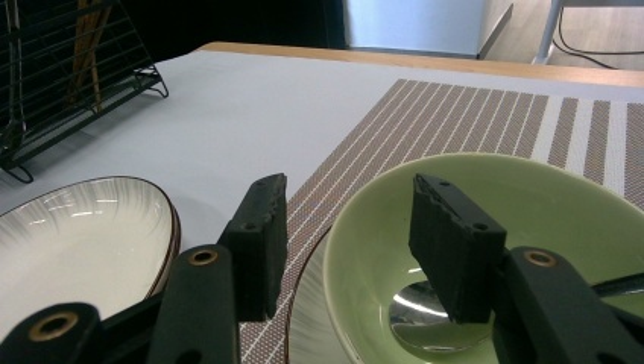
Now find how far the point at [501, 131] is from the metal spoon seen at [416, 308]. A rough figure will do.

From the metal spoon seen at [416, 308] to the point at [501, 131] it is 197 millimeters.

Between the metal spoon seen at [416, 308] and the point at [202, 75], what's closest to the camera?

In the comparison between the metal spoon seen at [416, 308] and the point at [202, 75], the closer to the camera is the metal spoon seen at [416, 308].

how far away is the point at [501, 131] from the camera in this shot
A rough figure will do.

The depth of the point at [501, 131] is 283 millimeters.

